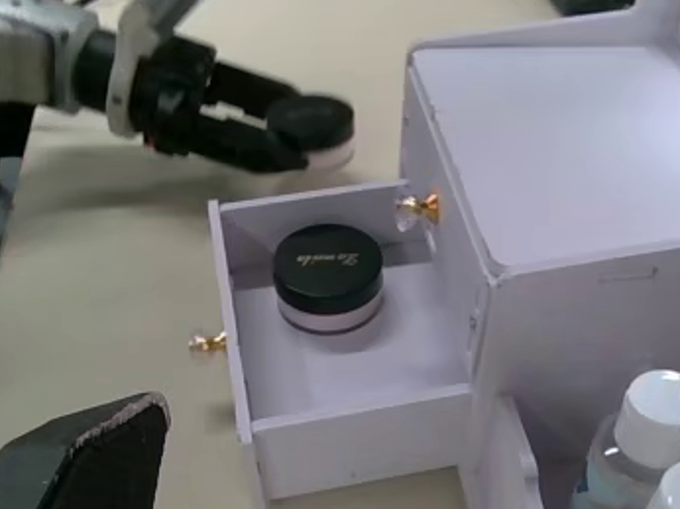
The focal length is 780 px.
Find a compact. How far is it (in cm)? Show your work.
Pixel: (329, 264)
Opposite edges: (274, 279), (382, 279)
Apparent size = 382 - 274 = 108 px
Actual size: about 5.0 cm
Distance = focal length * actual size / apparent size = 780 * 5.0 / 108 = 36.1 cm
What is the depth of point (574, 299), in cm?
25.9
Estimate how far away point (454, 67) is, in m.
0.34
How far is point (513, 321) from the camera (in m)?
0.26
